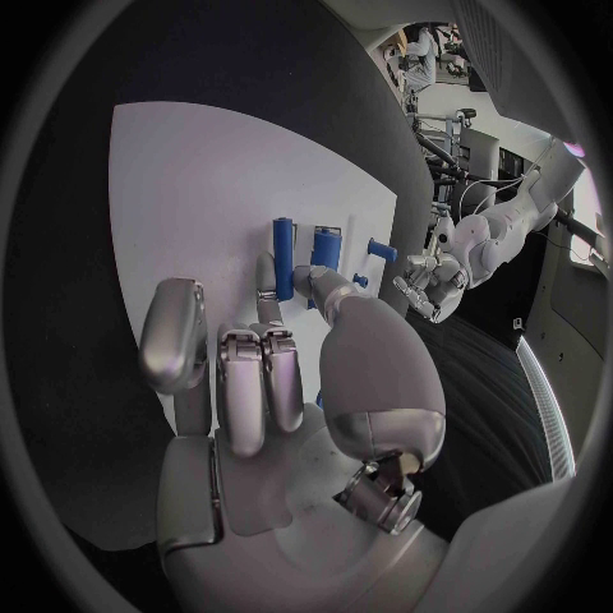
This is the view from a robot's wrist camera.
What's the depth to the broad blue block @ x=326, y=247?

Around 146mm.

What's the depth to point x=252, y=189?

Around 113mm.

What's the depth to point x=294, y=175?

Around 132mm.

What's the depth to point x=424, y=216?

Around 501mm.

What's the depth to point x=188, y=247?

Around 96mm.

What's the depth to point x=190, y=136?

Around 72mm.

